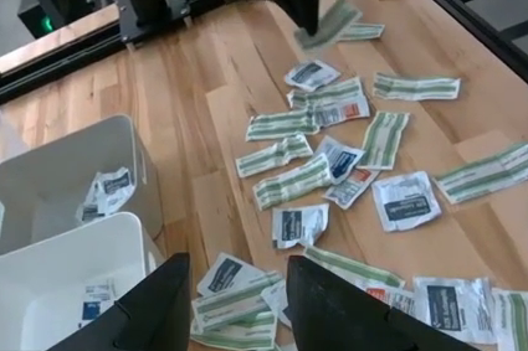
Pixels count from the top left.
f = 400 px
gripper has to go right for the green strip at pixel [517, 300]? Reply YES or NO. YES
To line the tool tip up with the green strip at pixel [517, 300], do you move up or down in the image? down
Work out how far the green strip at pixel [517, 300] is from the camera's viewpoint. I need it in centimeters. Digits only. 29.6
